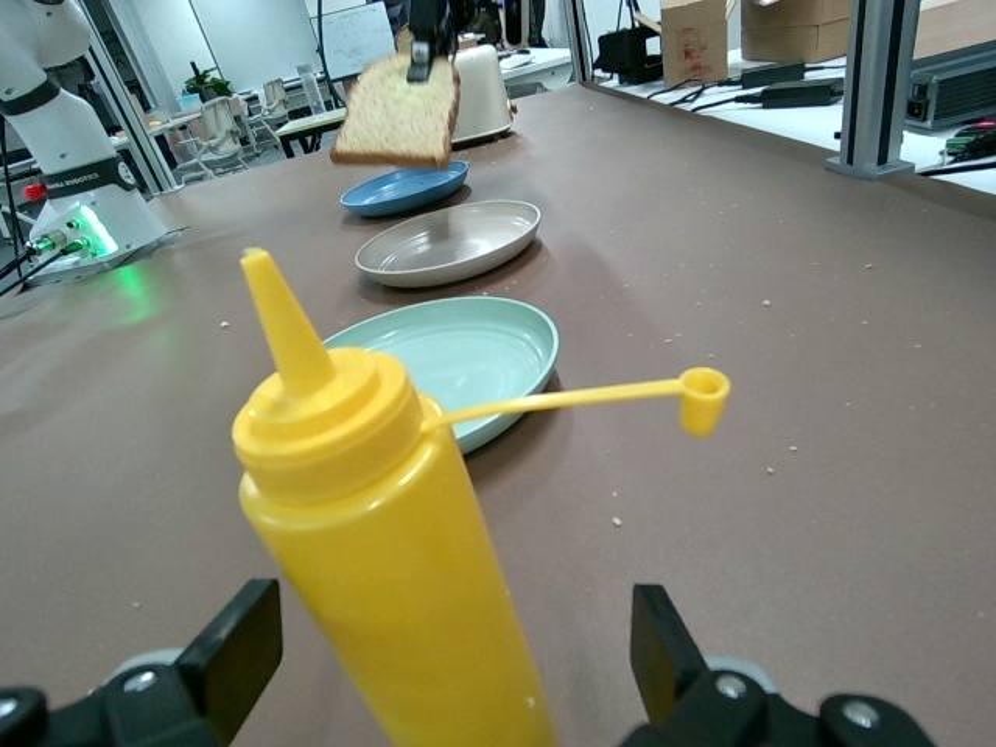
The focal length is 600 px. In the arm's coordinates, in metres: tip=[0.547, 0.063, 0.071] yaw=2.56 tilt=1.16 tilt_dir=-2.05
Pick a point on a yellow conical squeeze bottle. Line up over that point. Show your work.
Yellow conical squeeze bottle: at (361, 501)
Going straight down, the gripper lands at: (462, 595)
Offset right in the picture ≈ -0.002 m
Offset up in the picture ≈ -0.024 m, ignoring height (the point only appears above the landing spot because of the viewpoint)
Picture right, in the arm's axes = (cos(yaw), sin(yaw)) = (cos(2.56), sin(2.56)) = (-0.836, 0.549)
Picture up, in the arm's axes = (-sin(yaw), cos(yaw)) = (-0.549, -0.836)
Move = offset right × picture right + offset up × picture up = -0.002 × (-0.836, 0.549) + (-0.024) × (-0.549, -0.836) = (0.015, 0.019) m
Target = tip + move = (0.547, 0.063) + (0.015, 0.019) = (0.562, 0.082) m
Distance to move = √(0.015² + 0.019²) = 0.024 m
Lined up before the move (within 0.02 m)? 0.024 ≥ 0.02, so no
